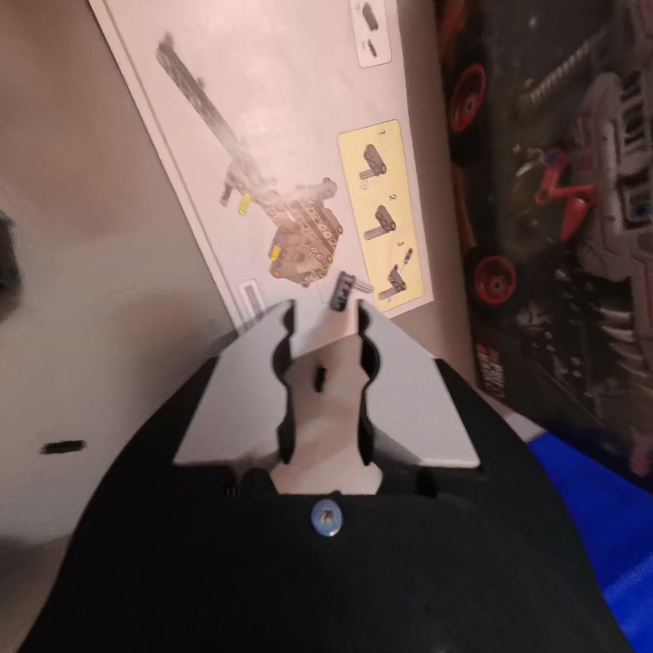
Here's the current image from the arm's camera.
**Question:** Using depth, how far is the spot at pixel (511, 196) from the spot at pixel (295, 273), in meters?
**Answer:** roughly 0.117 m

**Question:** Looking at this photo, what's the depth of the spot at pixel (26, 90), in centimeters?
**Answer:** The camera is 10.5 cm from the spot at pixel (26, 90).

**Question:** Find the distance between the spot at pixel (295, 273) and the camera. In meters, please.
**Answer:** The spot at pixel (295, 273) sits about 0.156 m away.

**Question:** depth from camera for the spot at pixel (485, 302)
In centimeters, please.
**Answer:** 18.2 cm, roughly.

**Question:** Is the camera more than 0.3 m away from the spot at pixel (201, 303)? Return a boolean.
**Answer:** False

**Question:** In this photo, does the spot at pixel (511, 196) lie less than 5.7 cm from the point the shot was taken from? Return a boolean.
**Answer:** False

